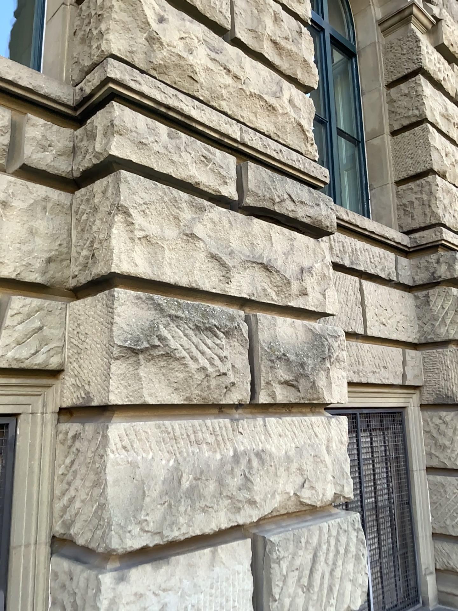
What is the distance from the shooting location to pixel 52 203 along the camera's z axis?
2232 millimetres

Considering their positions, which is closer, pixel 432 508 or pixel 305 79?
pixel 305 79

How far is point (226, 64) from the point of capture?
9.12ft

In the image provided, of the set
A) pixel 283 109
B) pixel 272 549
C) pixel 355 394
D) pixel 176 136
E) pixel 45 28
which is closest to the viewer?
pixel 272 549

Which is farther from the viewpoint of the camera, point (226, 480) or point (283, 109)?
point (283, 109)

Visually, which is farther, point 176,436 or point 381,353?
point 381,353

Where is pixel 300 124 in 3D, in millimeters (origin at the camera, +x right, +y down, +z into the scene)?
(453, -1091, 3170)

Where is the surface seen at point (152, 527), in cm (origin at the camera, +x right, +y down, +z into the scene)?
(-27, 83, 183)

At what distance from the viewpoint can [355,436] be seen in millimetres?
3223

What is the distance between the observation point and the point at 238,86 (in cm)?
282

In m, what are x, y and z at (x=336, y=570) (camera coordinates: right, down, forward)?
(0.53, 1.33, 2.48)

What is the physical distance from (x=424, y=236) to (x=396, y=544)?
8.37 ft

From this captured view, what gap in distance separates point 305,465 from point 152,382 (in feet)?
3.29

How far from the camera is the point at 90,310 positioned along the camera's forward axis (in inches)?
79.8

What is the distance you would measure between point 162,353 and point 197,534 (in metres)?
0.74

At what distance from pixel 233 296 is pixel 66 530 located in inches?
47.7

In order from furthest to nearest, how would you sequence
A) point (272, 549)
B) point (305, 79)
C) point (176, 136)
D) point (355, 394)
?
point (355, 394)
point (305, 79)
point (176, 136)
point (272, 549)

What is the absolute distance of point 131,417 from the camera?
203cm

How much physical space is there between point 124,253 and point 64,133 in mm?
682

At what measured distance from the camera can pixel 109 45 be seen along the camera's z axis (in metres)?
2.29

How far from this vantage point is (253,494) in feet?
7.25

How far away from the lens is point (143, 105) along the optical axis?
231 cm

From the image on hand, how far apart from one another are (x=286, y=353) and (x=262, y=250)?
1.78ft
